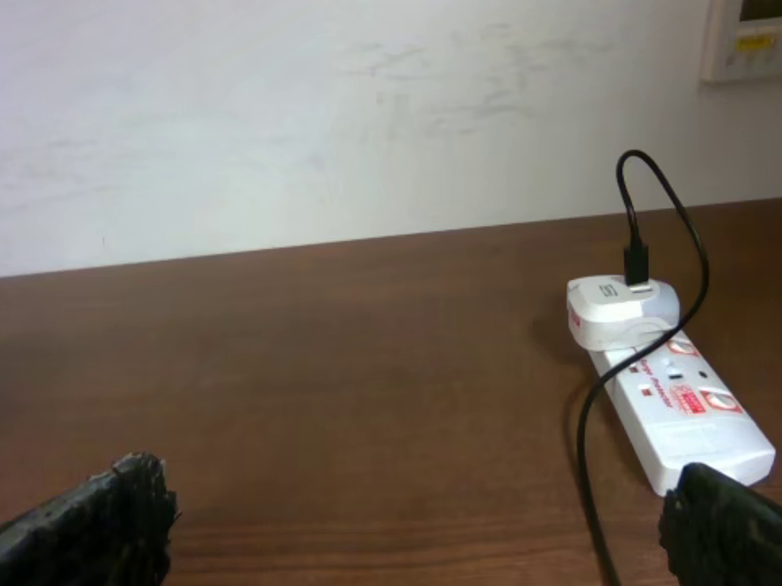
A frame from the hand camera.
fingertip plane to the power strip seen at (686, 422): 16.5 cm.
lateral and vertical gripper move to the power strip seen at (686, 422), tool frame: 14.4 cm right, then 11.6 cm down.
